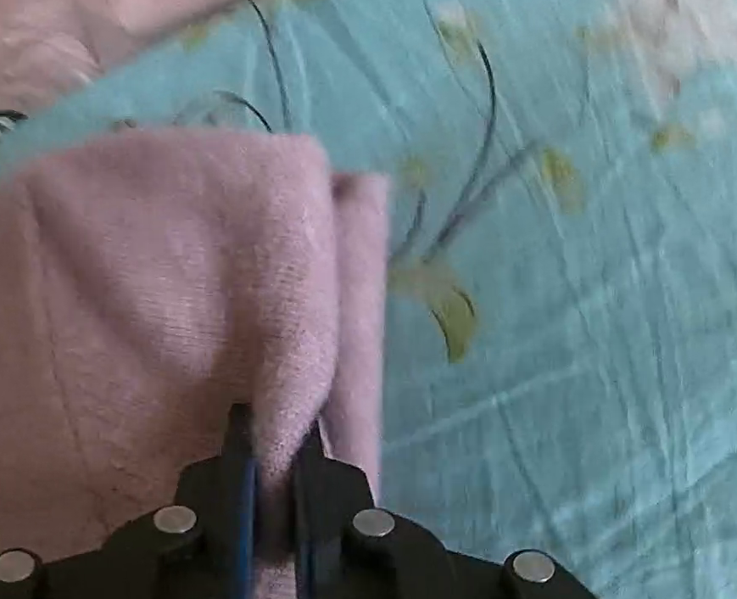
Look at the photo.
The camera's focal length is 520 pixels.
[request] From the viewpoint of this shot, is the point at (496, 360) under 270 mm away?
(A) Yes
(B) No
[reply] A
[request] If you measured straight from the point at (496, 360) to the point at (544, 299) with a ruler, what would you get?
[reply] 18 mm
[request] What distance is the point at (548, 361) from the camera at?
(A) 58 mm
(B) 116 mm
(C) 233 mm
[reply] B
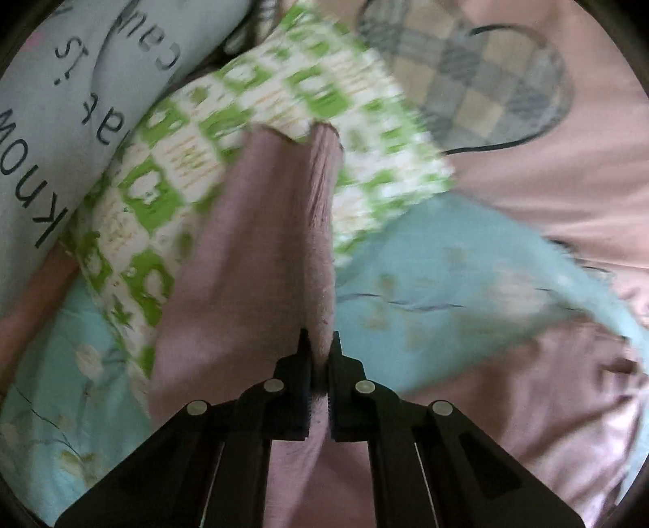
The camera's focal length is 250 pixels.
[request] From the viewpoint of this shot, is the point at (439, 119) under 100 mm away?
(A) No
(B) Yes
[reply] A
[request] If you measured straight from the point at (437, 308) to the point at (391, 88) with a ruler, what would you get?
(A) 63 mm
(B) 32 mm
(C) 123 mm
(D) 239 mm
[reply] D
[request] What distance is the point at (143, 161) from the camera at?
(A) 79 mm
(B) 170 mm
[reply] B
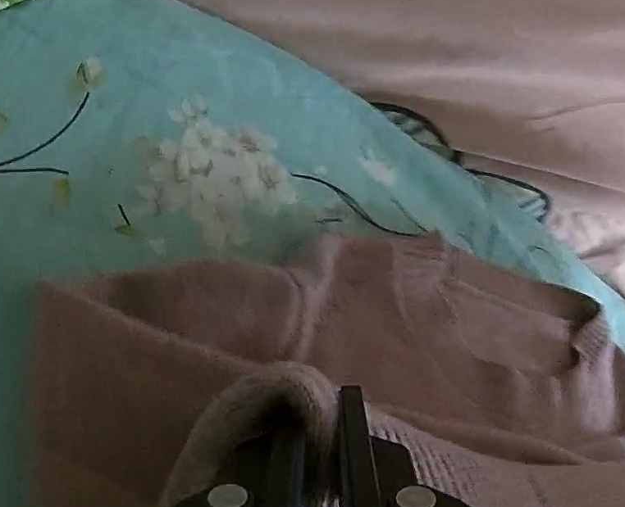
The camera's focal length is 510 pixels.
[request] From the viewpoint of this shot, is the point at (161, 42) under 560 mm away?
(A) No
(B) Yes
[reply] B
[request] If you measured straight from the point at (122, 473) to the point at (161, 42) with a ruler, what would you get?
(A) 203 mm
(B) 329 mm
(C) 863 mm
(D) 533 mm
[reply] A
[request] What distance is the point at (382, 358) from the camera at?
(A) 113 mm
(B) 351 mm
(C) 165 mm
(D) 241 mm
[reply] D
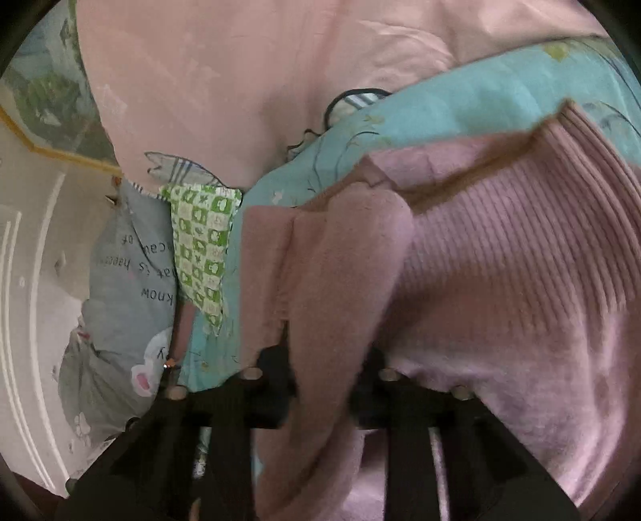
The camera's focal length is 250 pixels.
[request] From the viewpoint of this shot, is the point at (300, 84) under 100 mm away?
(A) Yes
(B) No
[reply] B
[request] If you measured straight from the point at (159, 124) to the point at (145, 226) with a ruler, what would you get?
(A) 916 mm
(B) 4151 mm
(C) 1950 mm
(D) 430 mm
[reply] D
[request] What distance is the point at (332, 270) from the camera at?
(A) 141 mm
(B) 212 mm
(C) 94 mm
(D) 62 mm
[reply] C
